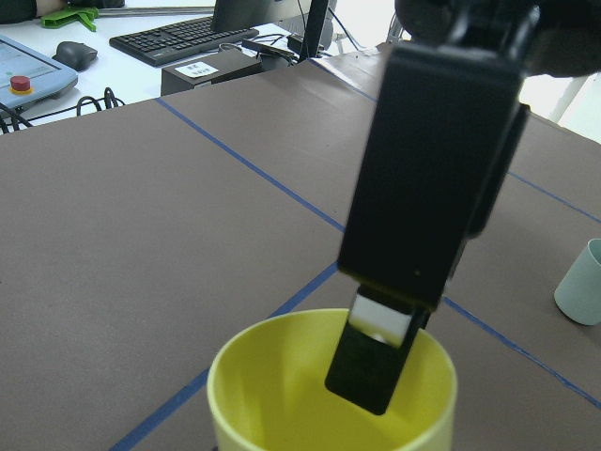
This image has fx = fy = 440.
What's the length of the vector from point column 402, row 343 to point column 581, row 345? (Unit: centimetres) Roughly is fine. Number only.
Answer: 47
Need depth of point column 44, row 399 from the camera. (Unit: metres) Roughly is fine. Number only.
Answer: 0.31
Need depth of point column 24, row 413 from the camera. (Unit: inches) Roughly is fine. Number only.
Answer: 12
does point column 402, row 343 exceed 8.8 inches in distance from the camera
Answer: No.
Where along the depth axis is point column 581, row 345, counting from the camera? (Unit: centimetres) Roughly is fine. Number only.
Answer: 49
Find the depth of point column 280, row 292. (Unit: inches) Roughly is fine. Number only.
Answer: 18
